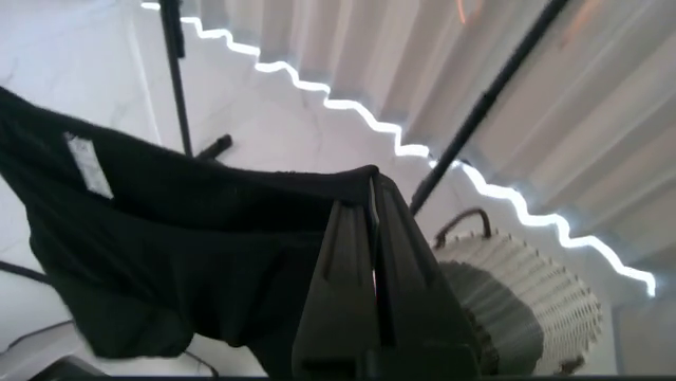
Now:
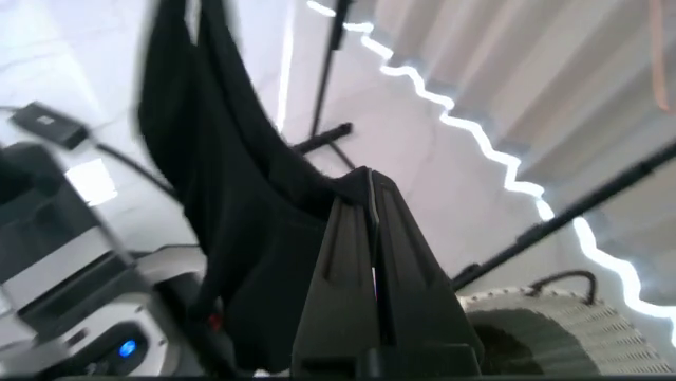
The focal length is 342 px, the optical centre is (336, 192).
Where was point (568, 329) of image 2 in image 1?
[480, 267]
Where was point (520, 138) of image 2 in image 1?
[396, 105]
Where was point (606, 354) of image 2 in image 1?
[514, 276]
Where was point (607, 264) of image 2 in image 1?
[498, 194]
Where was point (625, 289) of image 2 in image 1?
[517, 210]
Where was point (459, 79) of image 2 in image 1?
[329, 65]
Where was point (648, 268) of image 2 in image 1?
[528, 187]
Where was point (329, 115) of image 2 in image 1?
[202, 134]
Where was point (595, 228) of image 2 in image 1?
[480, 168]
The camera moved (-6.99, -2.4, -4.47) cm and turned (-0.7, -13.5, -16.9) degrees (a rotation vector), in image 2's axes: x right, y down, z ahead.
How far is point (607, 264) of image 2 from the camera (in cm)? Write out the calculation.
In image 1: (498, 194)
Lens distortion: small
Without the rotation = (498, 194) rotated by (0.7, 13.5, 16.9) degrees = (601, 257)
Disparity in y = 257 - 264 = -7 px, too small to triangulate
Estimated depth: about 127.5 cm
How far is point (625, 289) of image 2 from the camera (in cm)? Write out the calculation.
In image 1: (517, 210)
Lens distortion: small
Without the rotation = (517, 210) rotated by (0.7, 13.5, 16.9) degrees = (620, 282)
Disparity in y = 282 - 289 = -7 px, too small to triangulate
Estimated depth: about 123.5 cm
